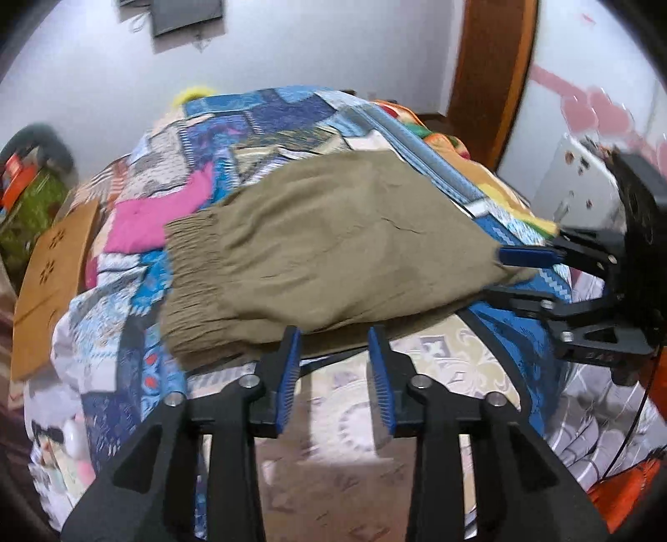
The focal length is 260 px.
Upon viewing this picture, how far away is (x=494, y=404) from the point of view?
2.39 inches

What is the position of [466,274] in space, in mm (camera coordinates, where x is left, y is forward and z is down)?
(-100, 176, 4)

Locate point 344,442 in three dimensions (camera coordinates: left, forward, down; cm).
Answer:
(-0.5, 11.3, 9.2)

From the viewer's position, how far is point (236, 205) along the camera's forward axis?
0.246 meters

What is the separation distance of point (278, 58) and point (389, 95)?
0.994 m

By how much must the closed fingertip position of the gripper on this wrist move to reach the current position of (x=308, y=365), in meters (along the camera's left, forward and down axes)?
(0.016, 0.024, 0.027)

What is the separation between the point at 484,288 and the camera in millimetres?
163

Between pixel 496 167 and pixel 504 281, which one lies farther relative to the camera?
pixel 496 167

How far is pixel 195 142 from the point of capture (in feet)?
1.808

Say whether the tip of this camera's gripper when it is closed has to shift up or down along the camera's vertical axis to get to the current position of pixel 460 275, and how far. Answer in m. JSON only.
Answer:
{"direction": "up", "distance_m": 0.030}

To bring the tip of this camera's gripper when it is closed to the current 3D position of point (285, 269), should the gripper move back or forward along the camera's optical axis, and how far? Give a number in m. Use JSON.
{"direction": "forward", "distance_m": 0.042}

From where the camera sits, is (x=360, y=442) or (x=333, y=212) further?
(x=333, y=212)

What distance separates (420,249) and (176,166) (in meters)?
0.610

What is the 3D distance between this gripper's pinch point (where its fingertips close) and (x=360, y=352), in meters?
0.034

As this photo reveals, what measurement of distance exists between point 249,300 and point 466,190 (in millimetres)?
419

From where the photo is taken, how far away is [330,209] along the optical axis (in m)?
0.216

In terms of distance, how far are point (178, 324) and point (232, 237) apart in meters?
0.091

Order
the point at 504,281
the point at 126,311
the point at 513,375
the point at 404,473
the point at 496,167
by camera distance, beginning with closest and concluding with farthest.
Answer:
1. the point at 404,473
2. the point at 513,375
3. the point at 504,281
4. the point at 126,311
5. the point at 496,167

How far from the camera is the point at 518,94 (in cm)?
83.3

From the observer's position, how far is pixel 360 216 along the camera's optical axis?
0.210m

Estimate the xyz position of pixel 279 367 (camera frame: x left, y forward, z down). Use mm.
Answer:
(20, 87, 36)

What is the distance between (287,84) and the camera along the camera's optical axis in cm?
131.3

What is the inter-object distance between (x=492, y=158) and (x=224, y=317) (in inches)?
63.88

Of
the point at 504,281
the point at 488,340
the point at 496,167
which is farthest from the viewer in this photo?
the point at 496,167

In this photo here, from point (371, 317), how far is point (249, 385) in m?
0.088

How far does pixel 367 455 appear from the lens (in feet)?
0.349

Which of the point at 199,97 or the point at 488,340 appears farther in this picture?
the point at 199,97
